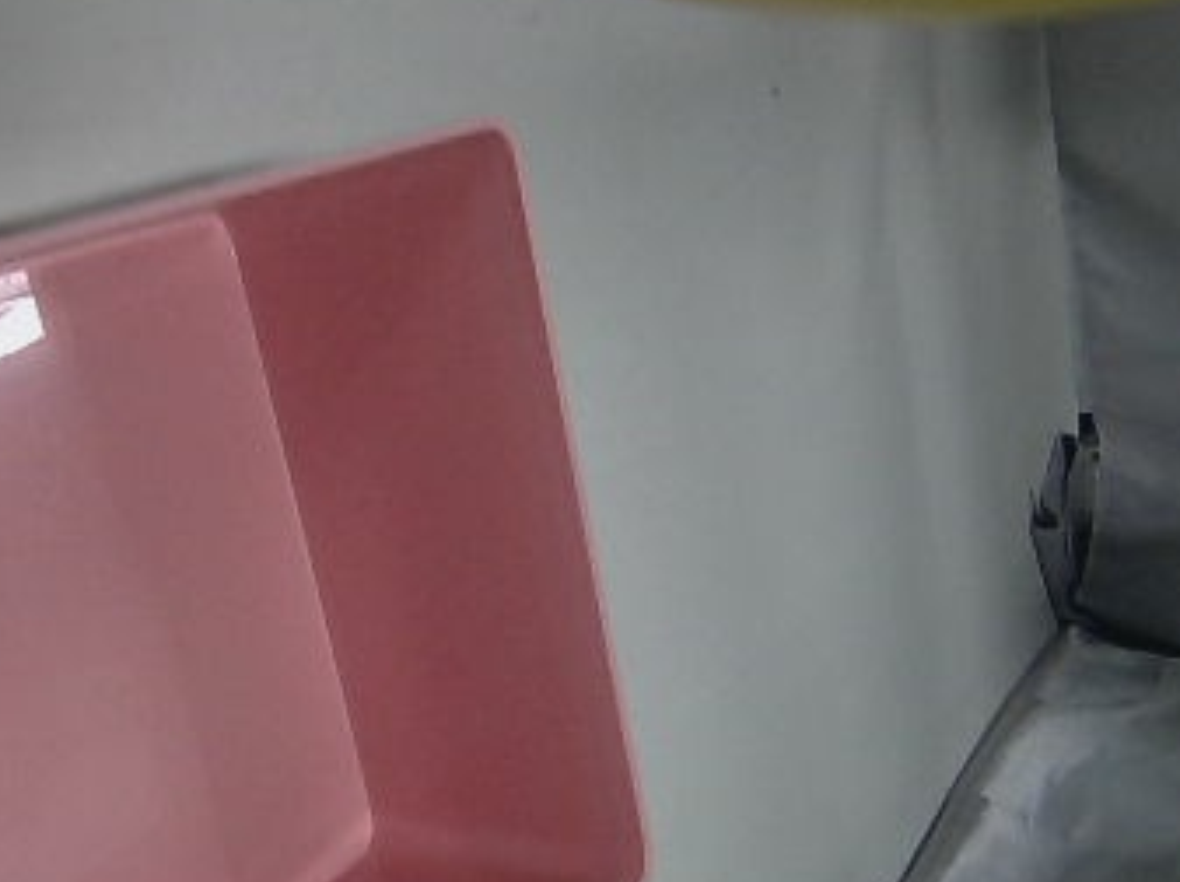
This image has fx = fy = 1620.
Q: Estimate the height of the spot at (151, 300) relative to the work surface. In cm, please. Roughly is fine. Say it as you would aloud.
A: Zero centimetres
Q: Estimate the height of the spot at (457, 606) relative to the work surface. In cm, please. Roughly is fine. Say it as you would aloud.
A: Five centimetres
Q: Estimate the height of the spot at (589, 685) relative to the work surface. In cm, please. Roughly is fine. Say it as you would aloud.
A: Nine centimetres
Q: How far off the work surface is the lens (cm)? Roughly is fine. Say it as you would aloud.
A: Thirty centimetres
